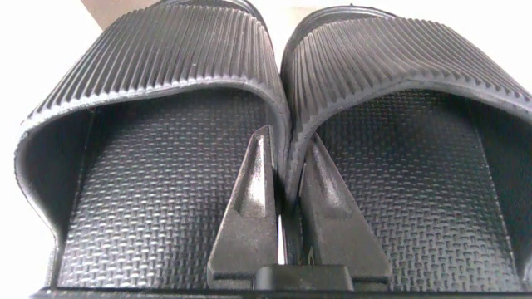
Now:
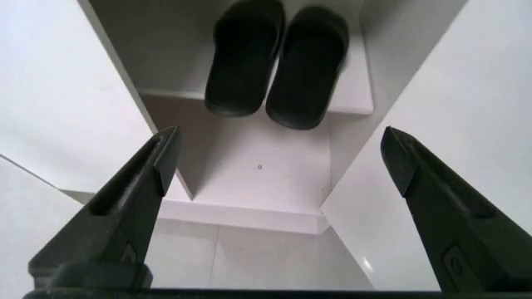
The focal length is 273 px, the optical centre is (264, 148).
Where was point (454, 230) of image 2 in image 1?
on the gripper
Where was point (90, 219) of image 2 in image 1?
on the gripper
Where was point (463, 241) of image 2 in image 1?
on the gripper
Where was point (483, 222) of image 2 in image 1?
on the gripper
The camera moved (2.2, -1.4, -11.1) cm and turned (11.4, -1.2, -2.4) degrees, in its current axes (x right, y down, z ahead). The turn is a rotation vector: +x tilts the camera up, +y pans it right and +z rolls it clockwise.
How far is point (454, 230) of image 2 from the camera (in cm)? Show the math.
In image 1: it moves with the camera, so can't triangulate
Estimated depth: about 8.0 cm
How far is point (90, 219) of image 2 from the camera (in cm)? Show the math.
In image 1: it moves with the camera, so can't triangulate
Estimated depth: about 7.2 cm
